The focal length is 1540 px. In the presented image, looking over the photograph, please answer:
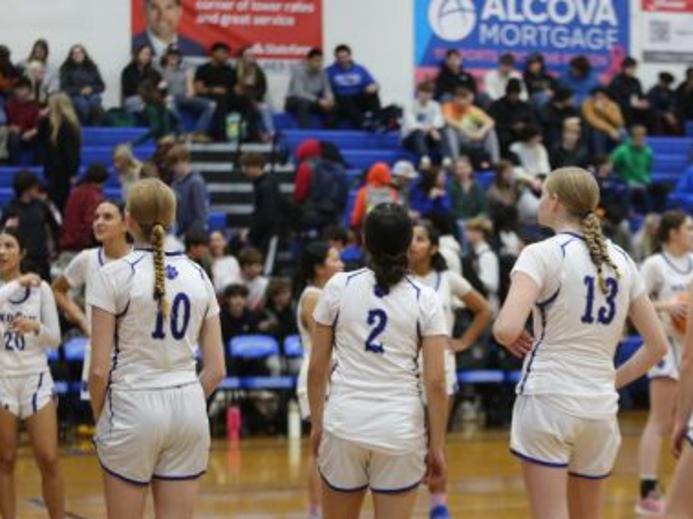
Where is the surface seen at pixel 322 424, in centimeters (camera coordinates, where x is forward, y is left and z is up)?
(568, 9, -61)

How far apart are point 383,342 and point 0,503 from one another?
3763mm

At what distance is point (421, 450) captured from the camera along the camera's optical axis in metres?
5.61

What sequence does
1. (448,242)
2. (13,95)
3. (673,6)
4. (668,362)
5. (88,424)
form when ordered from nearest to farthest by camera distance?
(668,362)
(448,242)
(88,424)
(13,95)
(673,6)

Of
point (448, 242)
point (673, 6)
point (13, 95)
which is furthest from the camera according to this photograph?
point (673, 6)

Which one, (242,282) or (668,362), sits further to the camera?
(242,282)

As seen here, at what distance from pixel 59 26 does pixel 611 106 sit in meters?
7.42

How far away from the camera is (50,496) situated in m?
8.59

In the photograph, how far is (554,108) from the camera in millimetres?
20503

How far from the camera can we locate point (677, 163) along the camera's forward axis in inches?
838

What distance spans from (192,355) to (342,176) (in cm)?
1161

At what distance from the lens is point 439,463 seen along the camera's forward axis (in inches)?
223

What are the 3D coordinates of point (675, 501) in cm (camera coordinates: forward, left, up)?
(623, -134, -99)

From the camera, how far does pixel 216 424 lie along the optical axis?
49.9 ft

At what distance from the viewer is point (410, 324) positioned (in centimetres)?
564

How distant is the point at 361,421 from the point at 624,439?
9159mm

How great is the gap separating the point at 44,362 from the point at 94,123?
11.2 m

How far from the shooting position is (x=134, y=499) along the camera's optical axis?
5576 mm

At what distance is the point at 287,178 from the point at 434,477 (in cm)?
1348

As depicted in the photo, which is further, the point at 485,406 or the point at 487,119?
the point at 487,119

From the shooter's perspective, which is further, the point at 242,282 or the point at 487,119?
the point at 487,119

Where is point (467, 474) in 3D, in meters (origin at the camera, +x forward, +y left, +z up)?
(11.99, -0.94, -1.67)

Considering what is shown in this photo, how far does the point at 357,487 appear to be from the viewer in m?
5.59
